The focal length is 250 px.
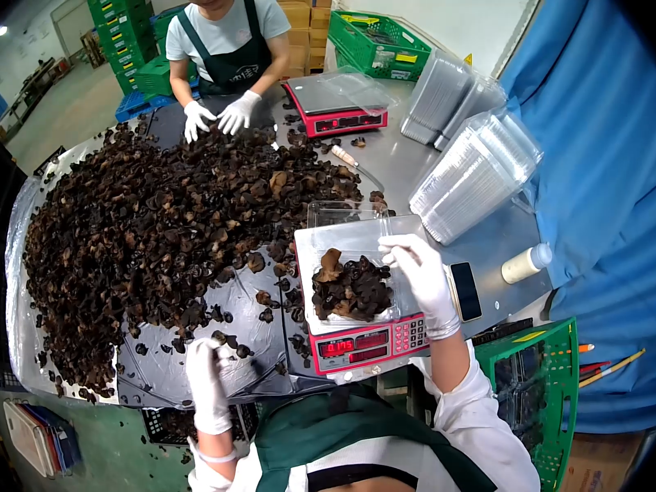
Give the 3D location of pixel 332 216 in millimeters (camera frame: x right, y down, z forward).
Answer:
(12, -75, 646)

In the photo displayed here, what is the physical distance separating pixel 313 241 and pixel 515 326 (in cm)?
69.8

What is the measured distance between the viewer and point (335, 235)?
528mm

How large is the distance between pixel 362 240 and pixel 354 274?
10.3 centimetres

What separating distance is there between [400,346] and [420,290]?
10.08 inches

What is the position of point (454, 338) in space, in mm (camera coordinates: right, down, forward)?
(193, 137, 329)

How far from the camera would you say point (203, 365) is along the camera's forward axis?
315 mm

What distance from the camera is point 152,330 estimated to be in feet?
1.641

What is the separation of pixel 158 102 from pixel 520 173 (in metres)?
2.897

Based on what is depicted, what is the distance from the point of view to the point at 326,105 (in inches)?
28.00

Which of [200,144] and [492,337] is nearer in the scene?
[492,337]

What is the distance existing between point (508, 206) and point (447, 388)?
84.8 centimetres

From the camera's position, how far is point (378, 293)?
42.5 centimetres

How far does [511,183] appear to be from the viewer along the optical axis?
1.241ft

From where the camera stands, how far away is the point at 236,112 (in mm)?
722

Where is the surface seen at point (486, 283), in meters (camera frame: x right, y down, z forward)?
(0.476, 0.108, 0.644)

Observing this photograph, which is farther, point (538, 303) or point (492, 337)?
point (538, 303)

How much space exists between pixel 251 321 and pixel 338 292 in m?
0.230

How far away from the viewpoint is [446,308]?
1.012ft

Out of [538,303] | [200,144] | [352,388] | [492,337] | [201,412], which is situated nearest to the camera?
[201,412]

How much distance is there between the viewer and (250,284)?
0.574 metres

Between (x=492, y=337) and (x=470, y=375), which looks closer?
(x=470, y=375)

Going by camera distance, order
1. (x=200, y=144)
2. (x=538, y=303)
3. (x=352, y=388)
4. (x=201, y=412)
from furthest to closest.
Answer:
(x=538, y=303), (x=200, y=144), (x=352, y=388), (x=201, y=412)
